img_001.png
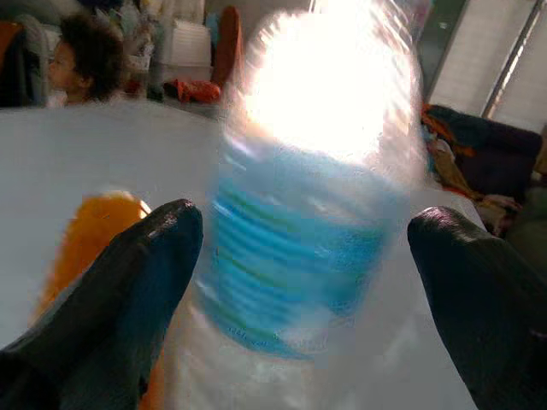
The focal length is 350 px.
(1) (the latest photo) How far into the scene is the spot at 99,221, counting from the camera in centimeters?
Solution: 22.0 cm
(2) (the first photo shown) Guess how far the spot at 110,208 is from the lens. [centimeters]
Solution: 22.9 cm
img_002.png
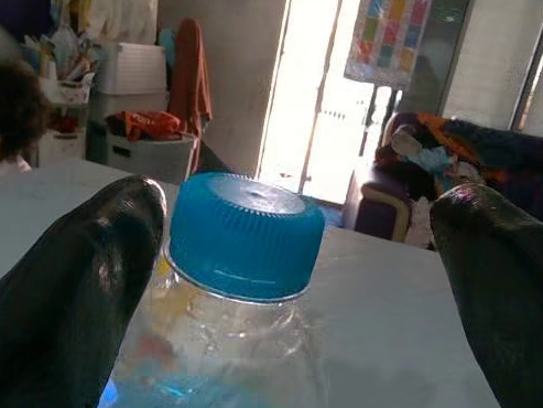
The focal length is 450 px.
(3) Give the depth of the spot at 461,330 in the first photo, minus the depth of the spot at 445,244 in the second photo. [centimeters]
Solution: -2.6 cm
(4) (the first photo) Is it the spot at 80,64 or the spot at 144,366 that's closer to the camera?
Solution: the spot at 144,366
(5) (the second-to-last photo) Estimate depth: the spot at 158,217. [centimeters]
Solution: 7.6 cm
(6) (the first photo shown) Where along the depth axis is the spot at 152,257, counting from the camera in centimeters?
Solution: 6.5 cm
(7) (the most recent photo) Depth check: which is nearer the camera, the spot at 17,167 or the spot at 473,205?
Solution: the spot at 473,205
